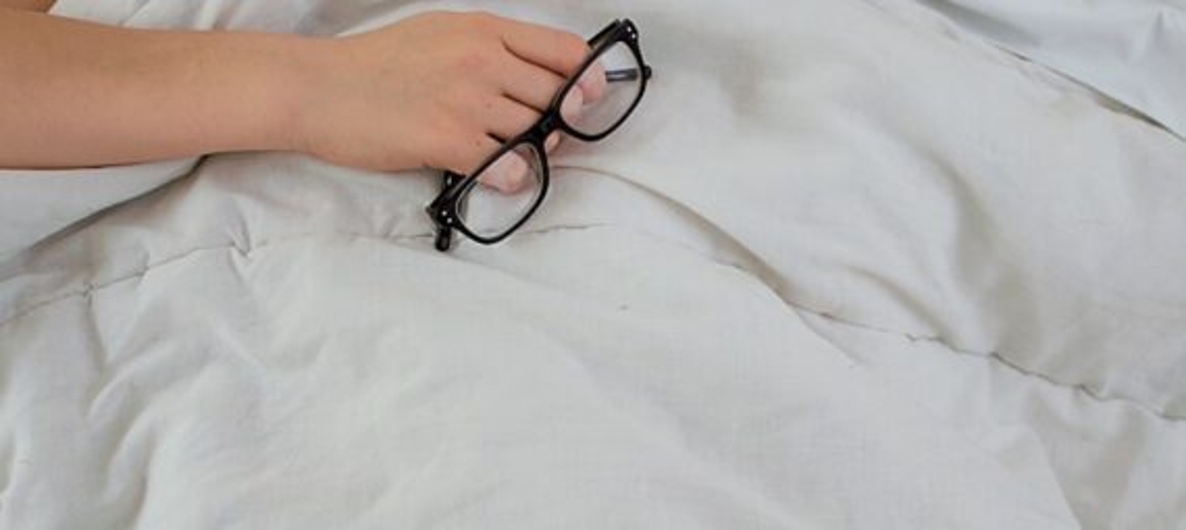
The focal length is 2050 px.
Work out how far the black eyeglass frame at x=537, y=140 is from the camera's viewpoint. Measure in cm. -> 98.0
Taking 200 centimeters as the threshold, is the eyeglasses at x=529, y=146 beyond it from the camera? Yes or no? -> No
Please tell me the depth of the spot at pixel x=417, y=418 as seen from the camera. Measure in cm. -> 90.8
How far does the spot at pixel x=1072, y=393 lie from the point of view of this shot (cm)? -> 99.8
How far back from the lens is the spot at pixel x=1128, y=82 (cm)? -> 103.6
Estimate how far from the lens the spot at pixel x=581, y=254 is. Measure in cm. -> 95.4
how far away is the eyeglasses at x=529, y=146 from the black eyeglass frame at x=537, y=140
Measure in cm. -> 0.7
